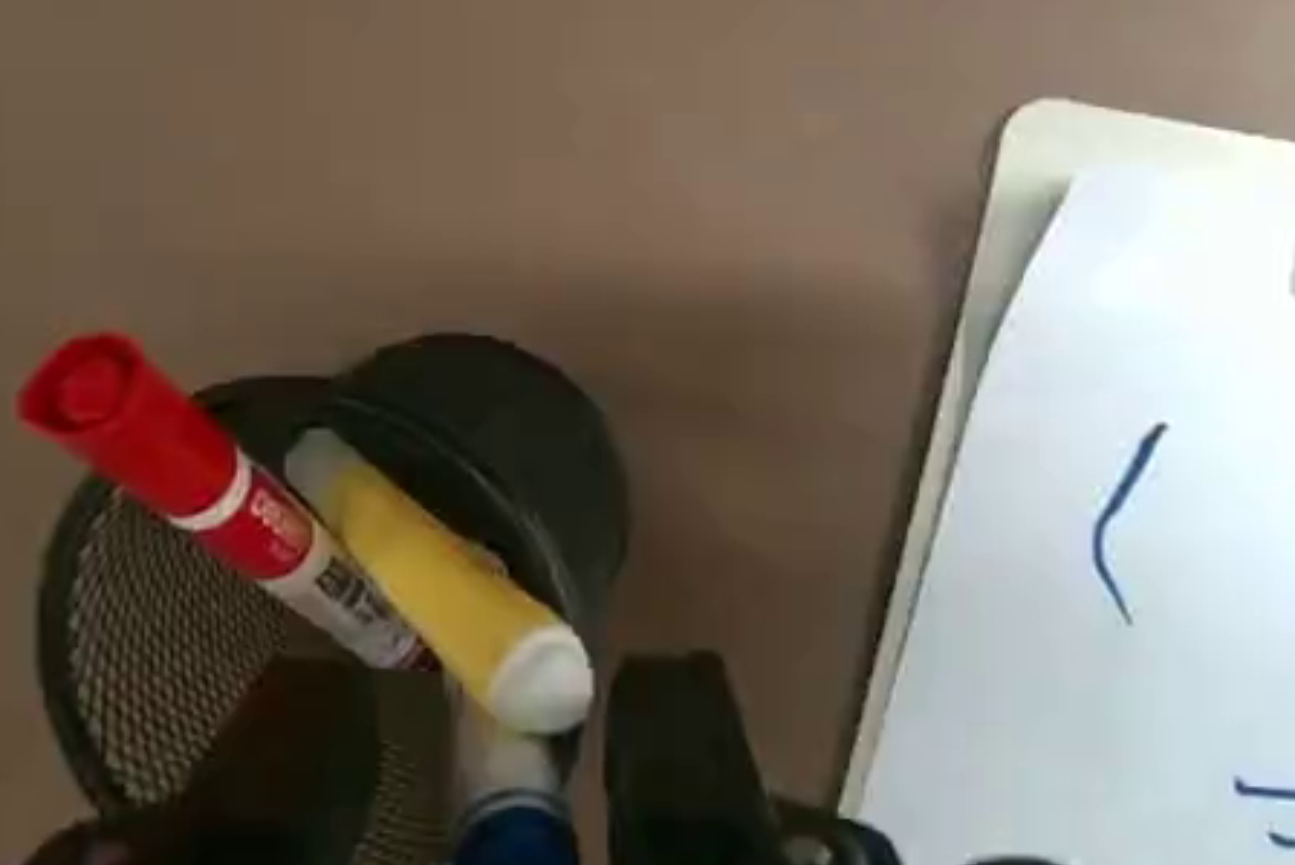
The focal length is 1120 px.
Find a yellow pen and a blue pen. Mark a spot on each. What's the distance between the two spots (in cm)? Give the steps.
Yellow pen: at (432, 591), depth ≈ 16.8 cm
Blue pen: at (513, 851), depth ≈ 12.9 cm
Gap in the image plane ≈ 2.6 cm
Depth gap = 16.8 - 12.9 = 3.9 cm
Distance = √(gap in the image plane² + depth gap²) = √(2.6² + 3.9²) = 4.7 cm
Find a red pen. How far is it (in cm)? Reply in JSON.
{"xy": [189, 473], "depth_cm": 15.5}
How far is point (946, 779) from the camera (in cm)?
25.4
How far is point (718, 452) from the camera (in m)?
0.26
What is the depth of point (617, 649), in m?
0.27
